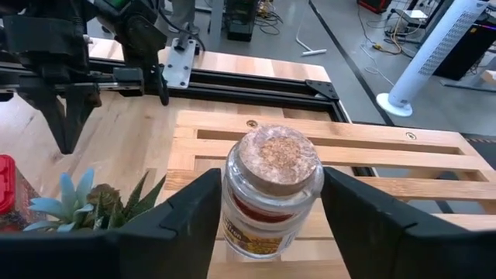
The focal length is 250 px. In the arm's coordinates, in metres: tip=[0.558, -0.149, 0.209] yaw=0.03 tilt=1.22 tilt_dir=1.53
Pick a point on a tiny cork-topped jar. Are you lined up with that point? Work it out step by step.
Tiny cork-topped jar: at (271, 196)
Spot straight below the gripper: (254, 225)
Offset right in the image ≈ -0.006 m (as if seen from straight overhead; perspective puts the point's pixel right of the landing spot)
Offset up in the image ≈ -0.020 m (as if seen from straight overhead; perspective puts the point's pixel above the landing spot)
Image right, in the arm's axes = (cos(yaw), sin(yaw)) = (cos(0.03), sin(0.03)) = (1.000, 0.030)
Image up, in the arm's axes = (-sin(yaw), cos(yaw)) = (-0.030, 1.000)
Move = offset right × image right + offset up × image up = -0.006 × (1.000, 0.030) + (-0.020) × (-0.030, 1.000) = (-0.005, -0.020) m
Goal = tip + move = (0.558, -0.149) + (-0.005, -0.020) = (0.553, -0.169) m
Length of the move = √((-0.005)² + (-0.020)²) = 0.021 m
Lined up (within 0.02 m)? 0.021 ≥ 0.02, so no
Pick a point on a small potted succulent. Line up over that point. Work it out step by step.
Small potted succulent: at (90, 208)
Spot straight below the gripper: (254, 225)
Offset right in the image ≈ -0.116 m
Offset up in the image ≈ 0.040 m
Image right, in the arm's axes = (cos(yaw), sin(yaw)) = (cos(0.03), sin(0.03)) = (1.000, 0.030)
Image up, in the arm's axes = (-sin(yaw), cos(yaw)) = (-0.030, 1.000)
Move = offset right × image right + offset up × image up = -0.116 × (1.000, 0.030) + 0.040 × (-0.030, 1.000) = (-0.117, 0.037) m
Goal = tip + move = (0.558, -0.149) + (-0.117, 0.037) = (0.441, -0.112) m
Length of the move = √((-0.117)² + 0.037²) = 0.123 m
Already lined up (within 0.02 m)? 0.123 ≥ 0.02, so no
